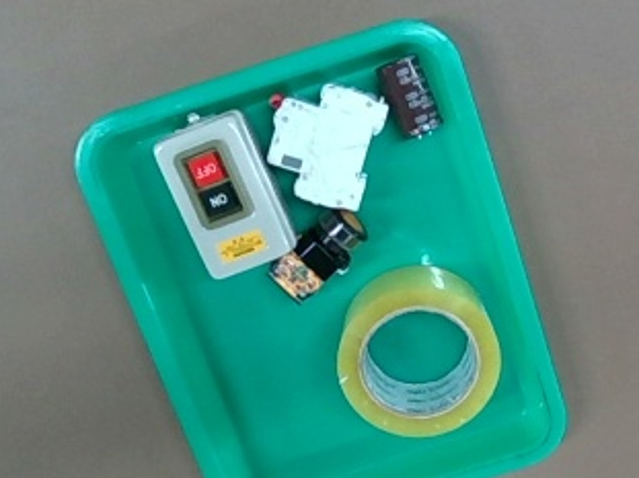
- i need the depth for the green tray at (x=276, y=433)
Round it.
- 24 in.
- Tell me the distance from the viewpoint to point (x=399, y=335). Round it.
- 23 in.
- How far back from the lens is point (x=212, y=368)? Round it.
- 24 in.
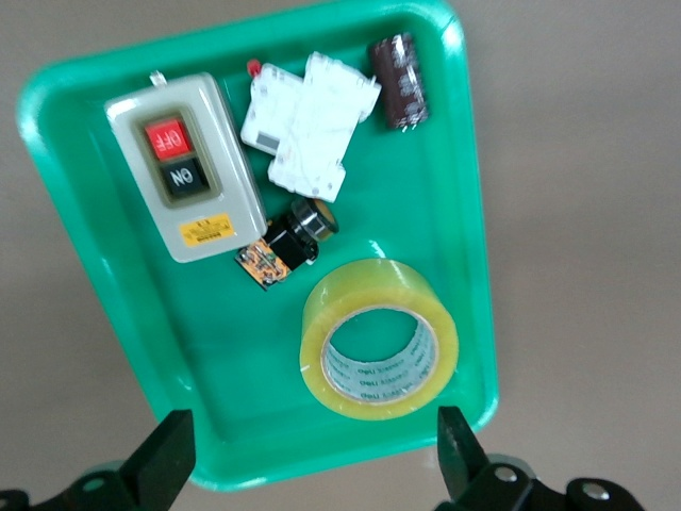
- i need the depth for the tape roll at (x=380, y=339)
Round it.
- 13 in.
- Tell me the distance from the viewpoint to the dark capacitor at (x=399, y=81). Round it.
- 10 in.
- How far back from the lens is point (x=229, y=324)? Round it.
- 13 in.
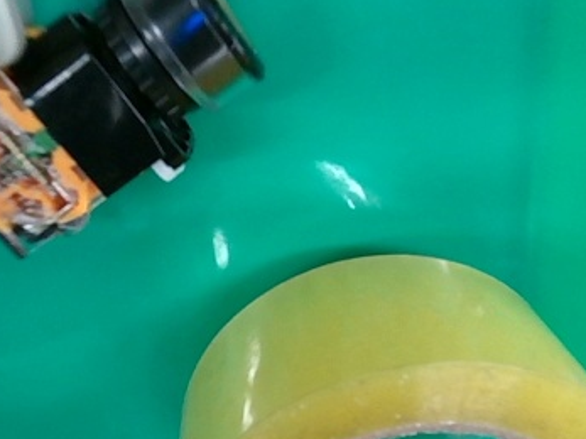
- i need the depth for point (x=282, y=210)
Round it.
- 7 in.
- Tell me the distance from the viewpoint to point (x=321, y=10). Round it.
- 6 in.
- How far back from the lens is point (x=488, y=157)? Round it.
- 7 in.
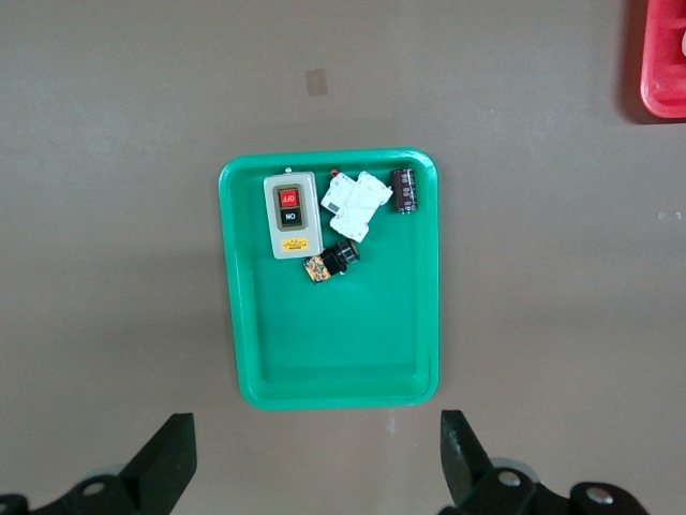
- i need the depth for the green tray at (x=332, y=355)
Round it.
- 22 in.
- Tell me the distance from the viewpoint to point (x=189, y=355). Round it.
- 23 in.
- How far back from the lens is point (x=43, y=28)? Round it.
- 19 in.
